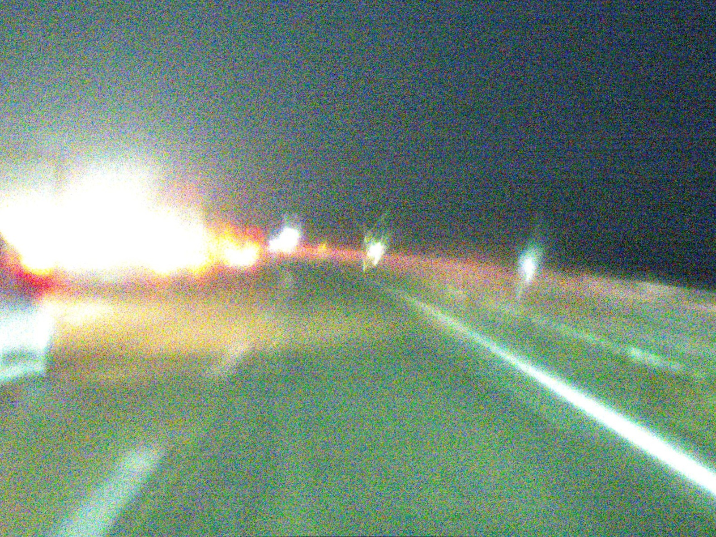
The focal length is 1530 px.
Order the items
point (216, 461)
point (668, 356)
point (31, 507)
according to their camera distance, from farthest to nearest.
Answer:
1. point (668, 356)
2. point (216, 461)
3. point (31, 507)

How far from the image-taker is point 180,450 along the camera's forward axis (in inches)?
438

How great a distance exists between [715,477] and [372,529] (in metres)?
2.94

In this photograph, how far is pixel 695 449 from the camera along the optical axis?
1115 cm

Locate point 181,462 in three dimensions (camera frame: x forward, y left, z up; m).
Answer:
(10.59, 1.22, -1.33)

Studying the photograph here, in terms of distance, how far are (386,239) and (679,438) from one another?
210ft

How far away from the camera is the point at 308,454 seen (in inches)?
428

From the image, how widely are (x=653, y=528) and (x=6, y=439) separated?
18.3 ft

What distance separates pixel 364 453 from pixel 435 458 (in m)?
0.55

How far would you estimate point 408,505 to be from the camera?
887cm

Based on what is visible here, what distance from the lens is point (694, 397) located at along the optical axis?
1318 centimetres

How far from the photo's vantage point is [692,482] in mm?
10362

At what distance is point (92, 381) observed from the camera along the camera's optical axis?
53.5ft

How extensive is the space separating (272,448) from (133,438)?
1244 mm

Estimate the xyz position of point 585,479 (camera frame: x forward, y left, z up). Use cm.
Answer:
(1011, -150, -138)

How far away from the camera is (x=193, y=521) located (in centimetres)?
843

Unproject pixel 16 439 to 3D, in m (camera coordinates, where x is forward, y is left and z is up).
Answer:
(11.63, 2.59, -1.29)

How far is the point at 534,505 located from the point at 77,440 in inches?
167

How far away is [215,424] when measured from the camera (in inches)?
493

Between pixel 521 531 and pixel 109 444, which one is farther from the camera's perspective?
pixel 109 444

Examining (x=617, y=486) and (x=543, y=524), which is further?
(x=617, y=486)

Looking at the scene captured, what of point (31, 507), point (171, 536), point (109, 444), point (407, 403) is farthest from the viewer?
point (407, 403)

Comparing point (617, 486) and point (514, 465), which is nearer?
point (617, 486)
